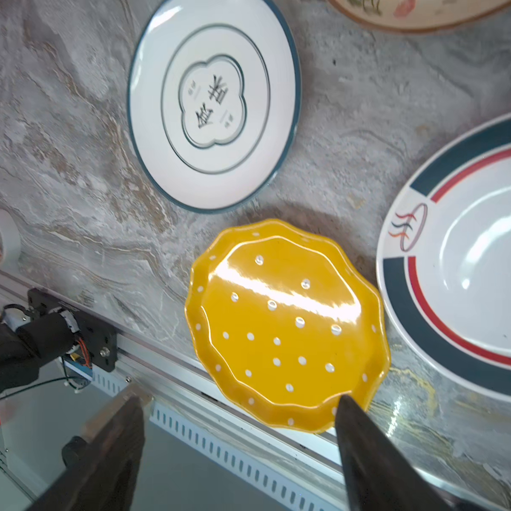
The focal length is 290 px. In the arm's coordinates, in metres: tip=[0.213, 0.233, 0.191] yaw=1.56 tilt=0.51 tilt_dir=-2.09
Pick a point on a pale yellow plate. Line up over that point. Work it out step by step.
Pale yellow plate: pixel (285, 311)
Spot straight below the gripper: (327, 271)
Gap right in the image ≈ -0.038 m
Gap up in the image ≈ -0.044 m
Image right, in the arm's axes = (cos(yaw), sin(yaw)) = (cos(1.56), sin(1.56)) = (0.011, 1.000)
Image up, in the arm's axes = (-sin(yaw), cos(yaw)) = (-1.000, 0.011)
Move = gap right * image right + gap up * image up = -0.038 * (0.011, 1.000) + (-0.044) * (-1.000, 0.011) = (0.044, -0.038) m
Target = tip + move = (0.213, 0.233) + (0.044, -0.038) = (0.257, 0.195) m
Distance to move = sqrt(0.044^2 + (-0.038)^2) = 0.058 m
Lined up before moving (within 0.02 m)? 0.058 >= 0.02, so no
